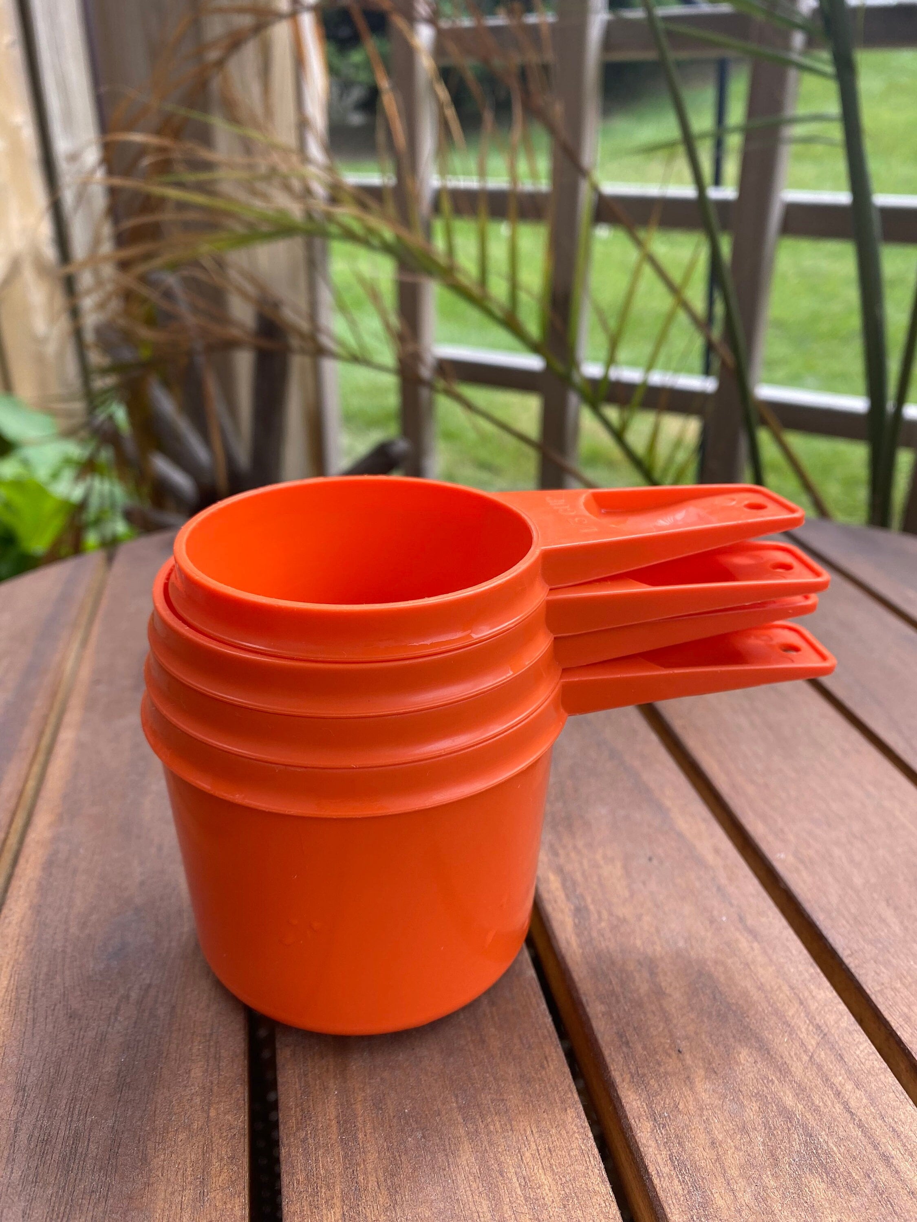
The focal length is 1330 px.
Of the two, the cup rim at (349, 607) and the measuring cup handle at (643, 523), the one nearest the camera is the cup rim.
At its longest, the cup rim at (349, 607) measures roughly 0.072 metres.
